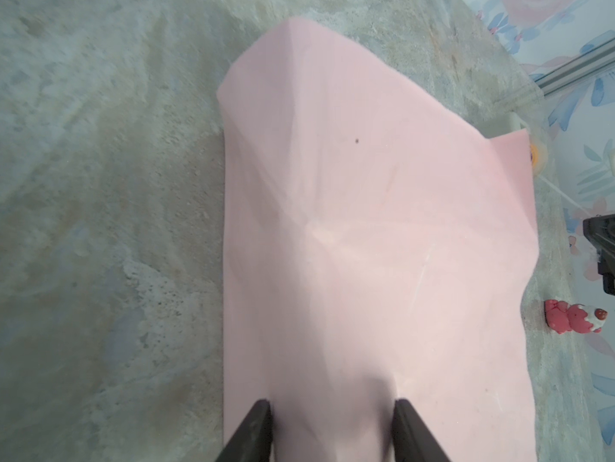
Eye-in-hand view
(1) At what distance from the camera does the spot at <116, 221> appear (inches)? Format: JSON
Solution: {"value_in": 5.0}
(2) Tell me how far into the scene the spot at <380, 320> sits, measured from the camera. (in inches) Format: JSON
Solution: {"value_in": 3.4}
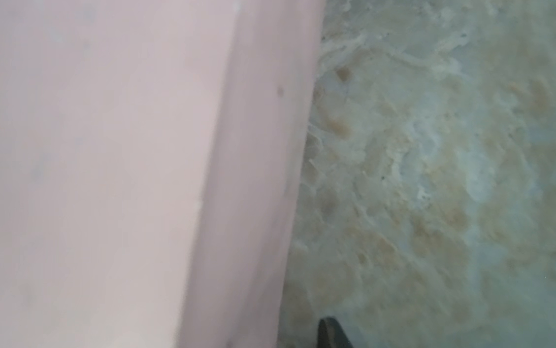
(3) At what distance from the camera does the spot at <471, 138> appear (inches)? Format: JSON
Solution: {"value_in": 3.9}
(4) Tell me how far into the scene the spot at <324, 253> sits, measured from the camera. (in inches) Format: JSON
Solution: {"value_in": 4.1}
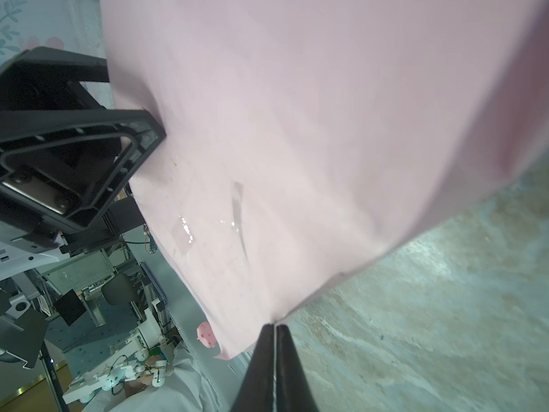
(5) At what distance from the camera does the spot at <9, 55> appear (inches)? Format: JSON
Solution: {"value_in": 17.3}
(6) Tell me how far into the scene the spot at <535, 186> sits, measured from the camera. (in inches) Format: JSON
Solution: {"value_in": 3.3}
